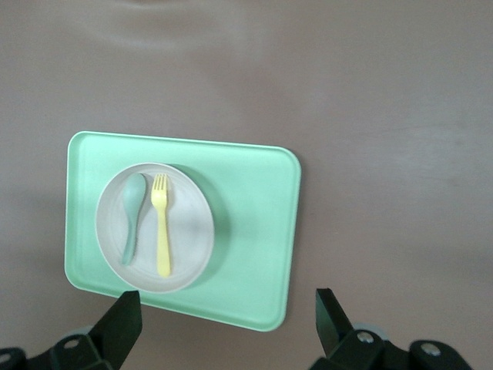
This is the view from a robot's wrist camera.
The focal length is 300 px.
What's the camera's distance to the plate located at 189,232? (Unit: mm) Answer in a sentence. It's roughly 448mm from the lens.
how far is the tray located at 254,232 in front of gripper along the direction its pointing
(Unit: mm) Tell me briefly. 261mm or so.
aim check on the tray located at 254,232, tolerance 20mm No.
does the gripper's pointing line pass within 50mm of the plate located at 189,232 No.
